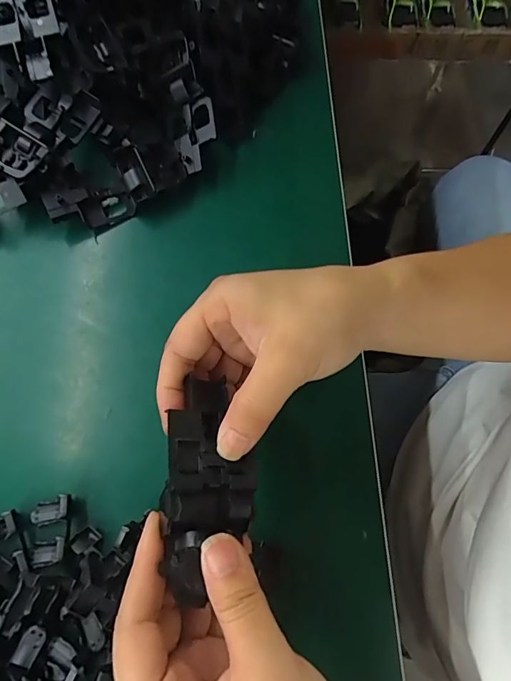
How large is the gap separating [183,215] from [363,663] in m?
0.304

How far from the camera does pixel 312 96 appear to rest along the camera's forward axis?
0.374 meters

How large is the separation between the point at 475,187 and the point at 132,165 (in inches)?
20.56

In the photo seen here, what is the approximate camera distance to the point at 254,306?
20.4 centimetres

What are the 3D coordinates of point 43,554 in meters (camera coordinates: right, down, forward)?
(-0.119, 0.119, 0.241)

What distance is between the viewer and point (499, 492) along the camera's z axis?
0.264 m

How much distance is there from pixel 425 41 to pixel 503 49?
0.137m

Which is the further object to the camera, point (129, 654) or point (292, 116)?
point (292, 116)

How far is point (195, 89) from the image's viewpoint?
320 millimetres

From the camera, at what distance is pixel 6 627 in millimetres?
217

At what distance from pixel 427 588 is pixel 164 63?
1.481 feet

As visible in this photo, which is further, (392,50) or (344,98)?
(344,98)

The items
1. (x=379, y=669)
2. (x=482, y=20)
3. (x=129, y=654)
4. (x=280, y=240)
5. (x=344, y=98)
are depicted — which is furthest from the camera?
(x=344, y=98)

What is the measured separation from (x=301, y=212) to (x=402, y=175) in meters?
0.481

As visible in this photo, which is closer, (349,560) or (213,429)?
(213,429)

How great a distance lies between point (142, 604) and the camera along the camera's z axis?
0.567 ft

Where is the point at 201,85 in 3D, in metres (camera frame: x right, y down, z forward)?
(-0.040, -0.188, 0.318)

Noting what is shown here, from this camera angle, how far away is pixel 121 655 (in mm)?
162

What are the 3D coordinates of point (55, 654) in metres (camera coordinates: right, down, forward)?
(-0.104, 0.164, 0.225)

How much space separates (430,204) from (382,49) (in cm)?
25.8

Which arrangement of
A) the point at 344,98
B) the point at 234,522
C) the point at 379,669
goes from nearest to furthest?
1. the point at 234,522
2. the point at 379,669
3. the point at 344,98

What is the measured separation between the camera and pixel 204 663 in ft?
0.608

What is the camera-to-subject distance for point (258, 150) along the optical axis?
1.162ft
